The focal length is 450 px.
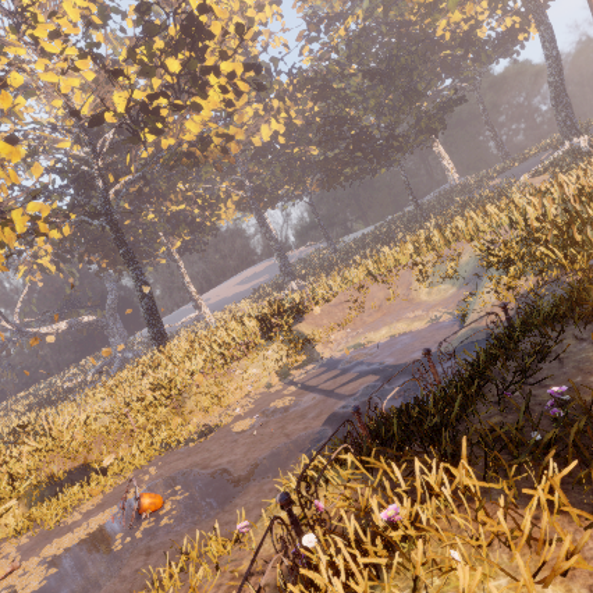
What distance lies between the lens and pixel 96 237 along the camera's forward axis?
48.5 m

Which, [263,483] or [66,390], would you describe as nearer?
[263,483]

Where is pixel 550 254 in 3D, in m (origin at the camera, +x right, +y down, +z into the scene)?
(6.61, -1.04, 11.82)

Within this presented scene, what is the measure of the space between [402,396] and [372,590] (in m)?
6.74

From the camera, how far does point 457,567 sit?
2.85m

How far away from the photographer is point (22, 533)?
1134 cm

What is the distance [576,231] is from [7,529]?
1775 centimetres

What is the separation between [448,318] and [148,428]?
11497mm

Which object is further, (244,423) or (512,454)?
(244,423)

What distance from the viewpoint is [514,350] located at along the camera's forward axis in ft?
22.1

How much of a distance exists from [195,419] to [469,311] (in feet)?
31.2

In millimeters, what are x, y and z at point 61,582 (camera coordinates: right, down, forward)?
(-4270, 5227, 7634)

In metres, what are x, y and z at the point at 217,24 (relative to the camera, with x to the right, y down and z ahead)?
(-4.03, -13.71, 23.94)

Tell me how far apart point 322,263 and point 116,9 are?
1361 inches

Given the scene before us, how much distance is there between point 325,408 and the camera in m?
11.2

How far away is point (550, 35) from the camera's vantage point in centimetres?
3853

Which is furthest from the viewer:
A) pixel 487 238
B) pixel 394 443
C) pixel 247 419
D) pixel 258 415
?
pixel 487 238

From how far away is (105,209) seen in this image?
29012 mm

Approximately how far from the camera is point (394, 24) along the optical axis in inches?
2000

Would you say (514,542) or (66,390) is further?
(66,390)

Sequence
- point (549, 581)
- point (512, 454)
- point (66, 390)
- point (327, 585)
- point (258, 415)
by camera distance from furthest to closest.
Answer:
point (66, 390)
point (258, 415)
point (512, 454)
point (327, 585)
point (549, 581)

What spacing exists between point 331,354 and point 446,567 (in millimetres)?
14391

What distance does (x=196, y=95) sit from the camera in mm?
26097
